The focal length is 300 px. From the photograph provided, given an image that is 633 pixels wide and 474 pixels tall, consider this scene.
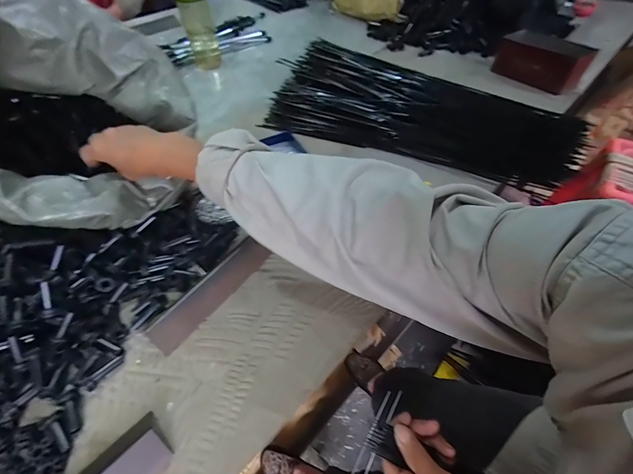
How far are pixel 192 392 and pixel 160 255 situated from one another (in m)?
0.18

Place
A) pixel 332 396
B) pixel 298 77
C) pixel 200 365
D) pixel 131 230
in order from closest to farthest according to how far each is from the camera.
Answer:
pixel 200 365
pixel 131 230
pixel 298 77
pixel 332 396

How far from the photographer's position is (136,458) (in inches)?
10.05

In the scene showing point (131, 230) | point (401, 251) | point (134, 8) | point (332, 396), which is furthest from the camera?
point (134, 8)

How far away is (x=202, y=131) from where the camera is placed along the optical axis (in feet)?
2.08

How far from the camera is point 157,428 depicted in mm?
283

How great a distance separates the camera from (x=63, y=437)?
27.5cm

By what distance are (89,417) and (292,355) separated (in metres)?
0.20

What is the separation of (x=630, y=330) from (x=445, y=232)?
0.11 metres

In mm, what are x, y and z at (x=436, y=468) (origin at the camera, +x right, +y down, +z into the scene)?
(109, 211, 276)

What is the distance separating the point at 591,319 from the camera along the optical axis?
0.17 m

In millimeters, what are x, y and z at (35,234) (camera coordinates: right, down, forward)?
(-335, -3, 360)

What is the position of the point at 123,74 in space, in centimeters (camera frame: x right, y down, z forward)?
(-28.2, -23.8, 44.3)

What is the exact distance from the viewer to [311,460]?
0.91 meters

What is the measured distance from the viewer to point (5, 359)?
301 millimetres

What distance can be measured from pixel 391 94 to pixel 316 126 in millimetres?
150

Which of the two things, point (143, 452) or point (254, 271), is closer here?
point (143, 452)

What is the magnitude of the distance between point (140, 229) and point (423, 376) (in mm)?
512

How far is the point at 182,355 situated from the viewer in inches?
12.82

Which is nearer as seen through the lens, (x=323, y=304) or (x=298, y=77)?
(x=323, y=304)

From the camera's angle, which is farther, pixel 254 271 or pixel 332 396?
pixel 332 396

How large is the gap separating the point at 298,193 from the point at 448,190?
0.407ft

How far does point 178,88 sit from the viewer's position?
44.4 cm
